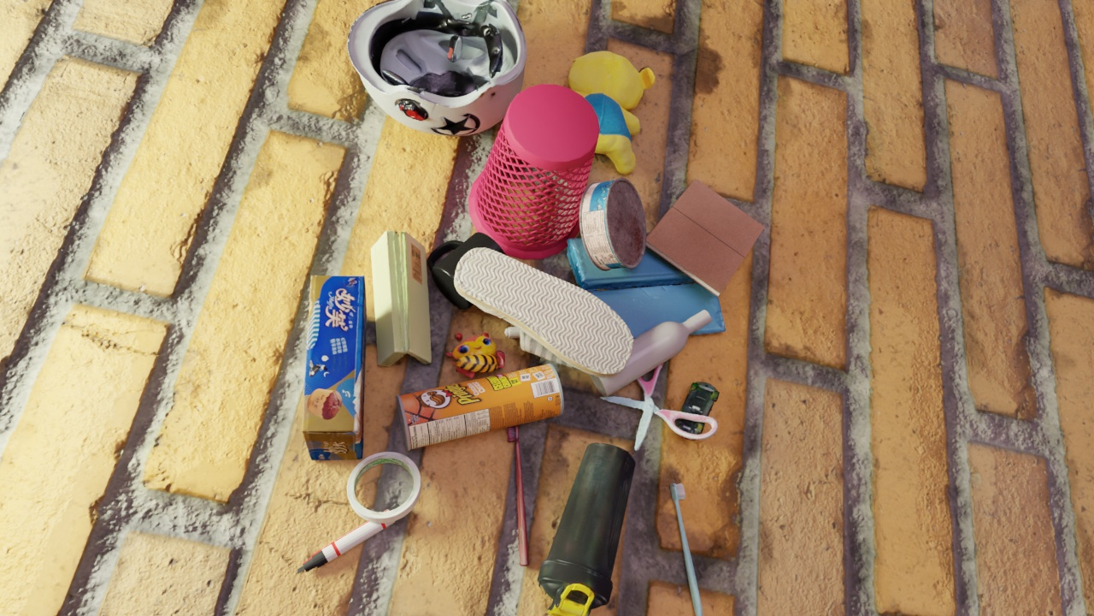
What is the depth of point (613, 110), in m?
1.262
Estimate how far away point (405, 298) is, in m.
1.070
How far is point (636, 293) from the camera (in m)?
1.176
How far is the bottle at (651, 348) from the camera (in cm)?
114.5
